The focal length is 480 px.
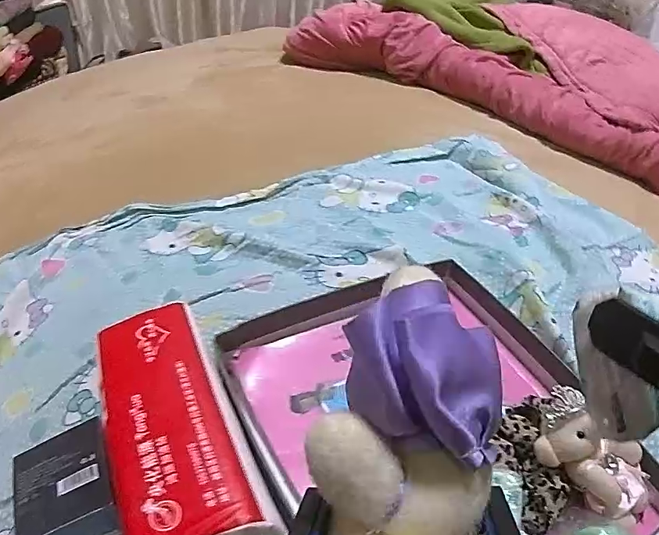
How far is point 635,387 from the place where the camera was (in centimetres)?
12.7

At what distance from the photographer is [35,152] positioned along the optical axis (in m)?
0.839

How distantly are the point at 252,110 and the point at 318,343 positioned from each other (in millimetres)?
632

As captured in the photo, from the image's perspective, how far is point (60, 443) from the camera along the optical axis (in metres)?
0.261

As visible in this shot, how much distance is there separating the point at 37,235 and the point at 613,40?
1206 millimetres

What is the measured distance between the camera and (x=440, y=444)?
0.092m

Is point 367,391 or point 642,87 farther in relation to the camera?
point 642,87

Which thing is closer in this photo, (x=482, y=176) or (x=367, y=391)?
(x=367, y=391)

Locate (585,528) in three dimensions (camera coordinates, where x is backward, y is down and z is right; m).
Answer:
(-0.216, 0.145, 0.145)

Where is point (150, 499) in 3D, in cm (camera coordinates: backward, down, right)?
(-20.2, 10.6, -9.1)

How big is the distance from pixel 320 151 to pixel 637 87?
62.7 centimetres

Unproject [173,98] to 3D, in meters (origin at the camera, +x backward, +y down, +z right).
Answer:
(-0.994, -0.388, -0.351)

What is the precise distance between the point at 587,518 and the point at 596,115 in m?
0.724

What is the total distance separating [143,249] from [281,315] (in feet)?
0.772

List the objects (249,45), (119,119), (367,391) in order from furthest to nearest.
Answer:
1. (249,45)
2. (119,119)
3. (367,391)

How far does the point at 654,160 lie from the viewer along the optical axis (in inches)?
25.02

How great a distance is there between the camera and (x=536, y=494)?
0.817 feet

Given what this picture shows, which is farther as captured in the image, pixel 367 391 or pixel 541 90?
pixel 541 90

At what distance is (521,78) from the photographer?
824 mm

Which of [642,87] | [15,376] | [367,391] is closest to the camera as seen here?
[367,391]

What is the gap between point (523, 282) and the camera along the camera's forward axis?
0.426 m

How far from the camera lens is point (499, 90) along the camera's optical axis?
0.833 metres

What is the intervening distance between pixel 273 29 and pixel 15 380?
1654 mm
